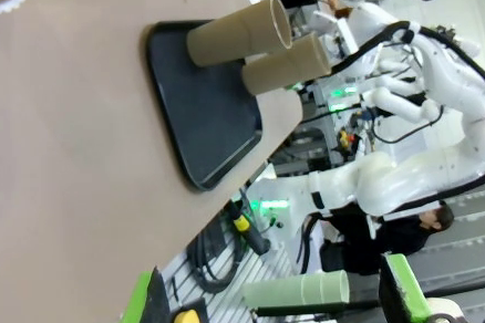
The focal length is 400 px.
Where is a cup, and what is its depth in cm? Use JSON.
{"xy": [257, 29], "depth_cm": 59.4}
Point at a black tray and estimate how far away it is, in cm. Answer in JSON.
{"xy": [210, 112], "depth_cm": 68.5}
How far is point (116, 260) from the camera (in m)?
0.410
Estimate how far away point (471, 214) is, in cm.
445.7
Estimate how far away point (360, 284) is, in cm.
371.1
